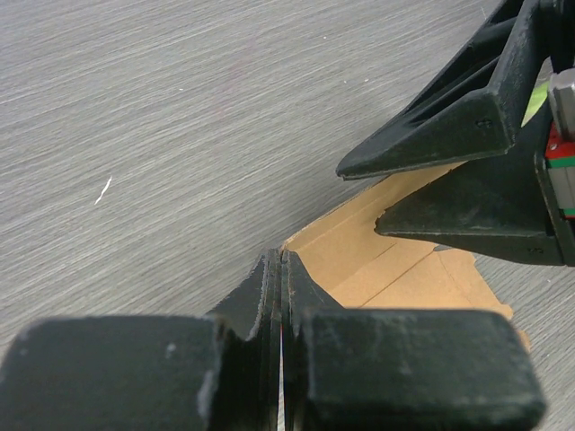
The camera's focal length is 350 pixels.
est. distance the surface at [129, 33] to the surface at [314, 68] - 7.0 inches.
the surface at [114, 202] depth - 10.7 inches.
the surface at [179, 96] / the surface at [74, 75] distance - 3.7 inches.
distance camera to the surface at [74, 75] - 12.1 inches.
